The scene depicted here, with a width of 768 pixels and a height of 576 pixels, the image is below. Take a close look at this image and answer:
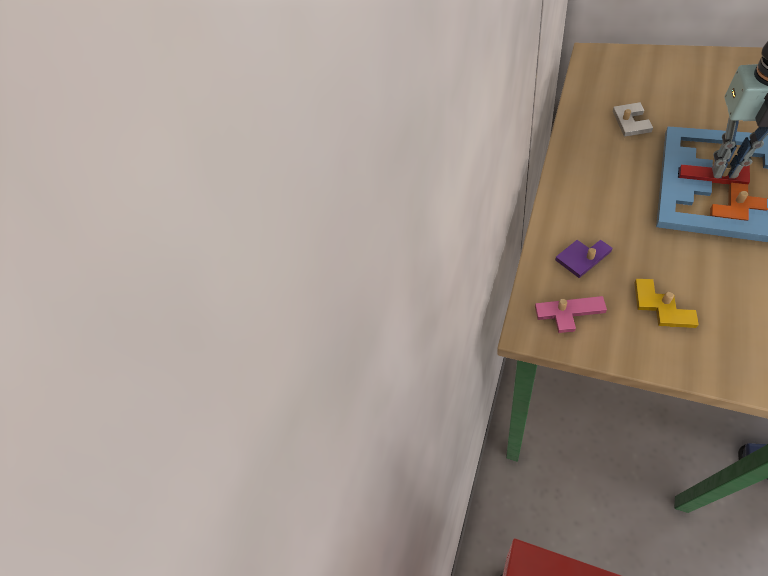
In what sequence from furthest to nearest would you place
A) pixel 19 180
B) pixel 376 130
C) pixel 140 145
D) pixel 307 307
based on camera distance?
pixel 376 130 > pixel 307 307 > pixel 140 145 > pixel 19 180

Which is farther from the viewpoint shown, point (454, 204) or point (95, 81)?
point (454, 204)

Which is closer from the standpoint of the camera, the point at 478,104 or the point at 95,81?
the point at 95,81

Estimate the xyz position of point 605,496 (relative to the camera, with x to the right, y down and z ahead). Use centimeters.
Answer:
(63.2, 59.5, 139.8)

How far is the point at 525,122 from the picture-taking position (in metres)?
0.93

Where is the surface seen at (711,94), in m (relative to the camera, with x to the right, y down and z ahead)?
(0.693, -0.410, 1.036)

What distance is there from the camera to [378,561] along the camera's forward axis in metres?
0.48

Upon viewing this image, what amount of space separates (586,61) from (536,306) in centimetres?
69.5

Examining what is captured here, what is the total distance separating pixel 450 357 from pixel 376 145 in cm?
41.7

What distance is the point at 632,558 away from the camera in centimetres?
130.9

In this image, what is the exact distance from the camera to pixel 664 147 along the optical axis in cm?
97.2

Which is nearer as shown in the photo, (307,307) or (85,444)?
(85,444)

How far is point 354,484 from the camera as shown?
364 mm

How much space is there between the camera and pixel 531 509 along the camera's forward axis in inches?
55.67

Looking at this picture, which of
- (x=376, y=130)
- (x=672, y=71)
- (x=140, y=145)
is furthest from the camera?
(x=672, y=71)

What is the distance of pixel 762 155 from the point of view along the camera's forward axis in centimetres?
91.2

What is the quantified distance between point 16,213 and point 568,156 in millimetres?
1054

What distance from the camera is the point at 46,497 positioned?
12.5 centimetres

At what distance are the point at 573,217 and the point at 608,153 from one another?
18.5cm

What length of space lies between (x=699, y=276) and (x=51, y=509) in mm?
933

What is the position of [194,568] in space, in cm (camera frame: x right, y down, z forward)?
(-7.4, 11.0, 19.2)

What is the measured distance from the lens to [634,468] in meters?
1.42

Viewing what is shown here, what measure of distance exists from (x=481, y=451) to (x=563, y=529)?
29.9 centimetres
